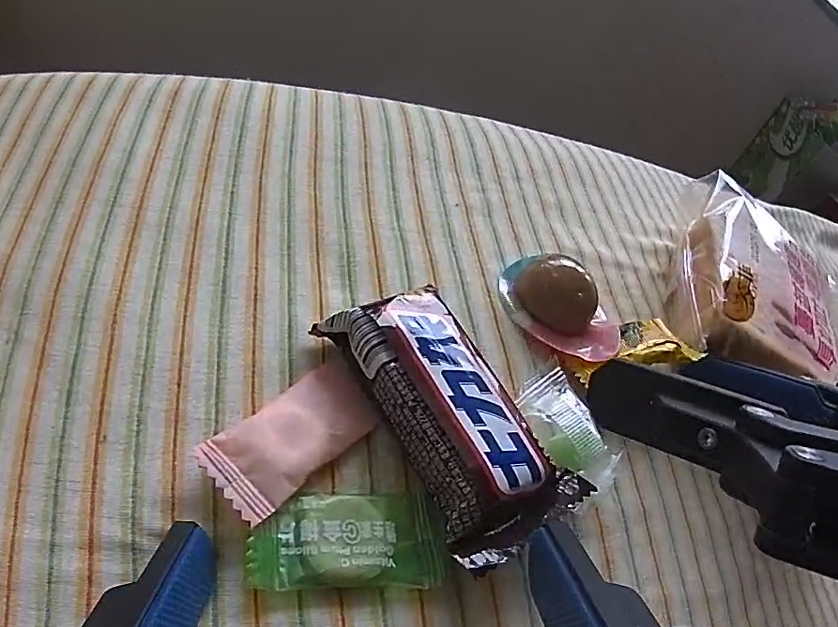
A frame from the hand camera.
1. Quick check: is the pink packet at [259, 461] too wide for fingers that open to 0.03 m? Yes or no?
No
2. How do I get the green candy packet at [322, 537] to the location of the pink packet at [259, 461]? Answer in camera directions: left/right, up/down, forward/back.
Left by 0.014 m / up by 0.016 m / forward by 0.002 m
